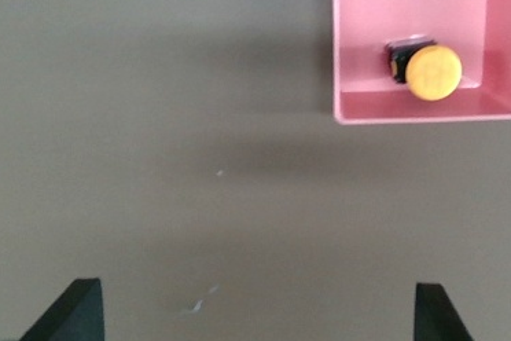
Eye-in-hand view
Q1. teleop here, will the yellow button at column 434, row 72 fit between the pads at 2 inches open?
A1. Yes.

Q2. Which is nearer to the camera, would you say: the yellow button at column 434, row 72 or the pink bin at column 477, row 11? Tell me briefly.
A2. The yellow button, it seems.

